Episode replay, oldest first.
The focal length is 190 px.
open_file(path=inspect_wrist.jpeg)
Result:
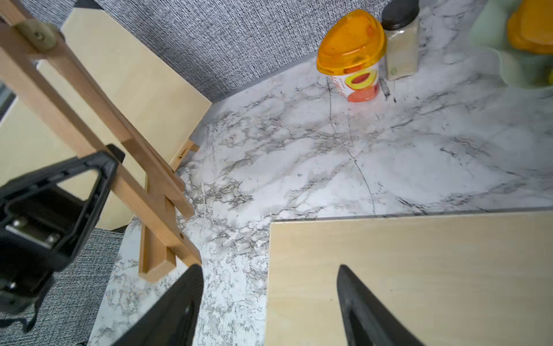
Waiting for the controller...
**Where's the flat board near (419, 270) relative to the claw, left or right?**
right

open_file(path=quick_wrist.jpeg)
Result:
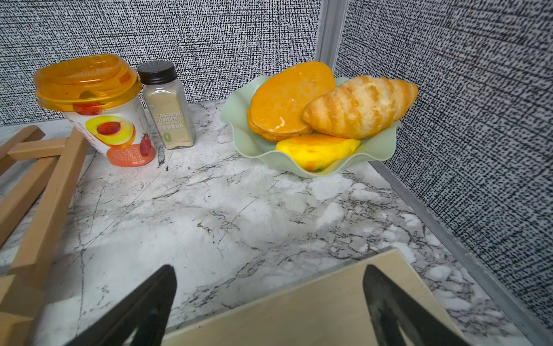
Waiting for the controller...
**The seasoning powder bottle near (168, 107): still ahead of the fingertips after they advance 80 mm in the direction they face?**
yes

